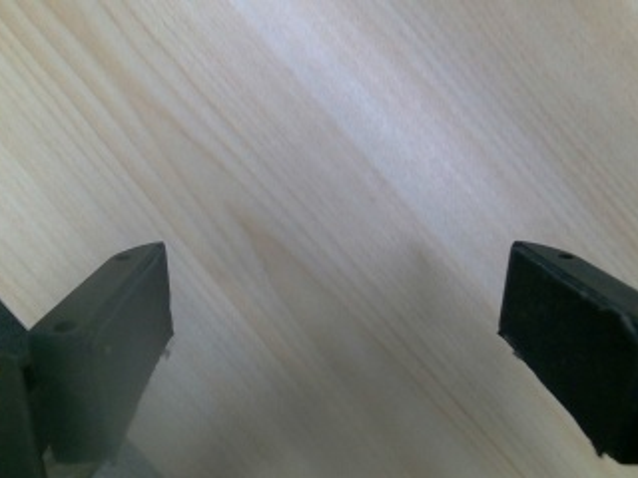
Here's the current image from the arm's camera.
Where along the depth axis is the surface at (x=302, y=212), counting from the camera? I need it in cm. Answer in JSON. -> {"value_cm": 13.4}
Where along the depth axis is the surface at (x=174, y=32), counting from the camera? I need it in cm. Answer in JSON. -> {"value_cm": 12.8}
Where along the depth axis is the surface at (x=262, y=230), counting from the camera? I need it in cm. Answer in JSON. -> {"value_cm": 13.4}
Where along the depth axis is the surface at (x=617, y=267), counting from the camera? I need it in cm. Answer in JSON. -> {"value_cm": 14.2}
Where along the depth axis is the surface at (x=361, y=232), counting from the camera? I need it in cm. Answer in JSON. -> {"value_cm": 13.5}
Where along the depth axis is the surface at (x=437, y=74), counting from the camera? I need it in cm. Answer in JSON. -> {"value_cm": 13.3}
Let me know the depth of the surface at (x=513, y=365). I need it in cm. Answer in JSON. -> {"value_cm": 14.2}
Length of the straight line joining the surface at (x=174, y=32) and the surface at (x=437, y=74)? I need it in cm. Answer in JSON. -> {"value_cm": 8.0}
